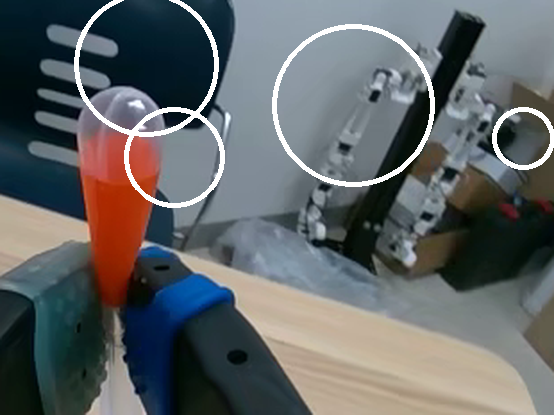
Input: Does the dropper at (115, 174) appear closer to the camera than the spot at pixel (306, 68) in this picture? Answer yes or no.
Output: Yes
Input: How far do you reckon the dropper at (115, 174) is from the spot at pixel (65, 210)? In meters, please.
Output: Approximately 1.02m
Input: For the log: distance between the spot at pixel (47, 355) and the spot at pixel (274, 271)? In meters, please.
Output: Approximately 1.58m
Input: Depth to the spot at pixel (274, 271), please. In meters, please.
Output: Approximately 1.67m
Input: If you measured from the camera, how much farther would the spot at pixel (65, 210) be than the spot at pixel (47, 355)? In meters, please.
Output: Approximately 0.97m
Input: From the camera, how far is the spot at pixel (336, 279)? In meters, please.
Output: Approximately 1.72m
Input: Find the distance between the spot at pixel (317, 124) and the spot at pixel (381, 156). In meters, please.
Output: Approximately 0.23m
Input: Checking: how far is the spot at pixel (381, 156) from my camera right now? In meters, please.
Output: Approximately 1.93m
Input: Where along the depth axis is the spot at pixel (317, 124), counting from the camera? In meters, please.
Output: Approximately 1.81m
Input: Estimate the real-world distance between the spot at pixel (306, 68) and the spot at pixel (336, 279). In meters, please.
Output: Approximately 0.50m
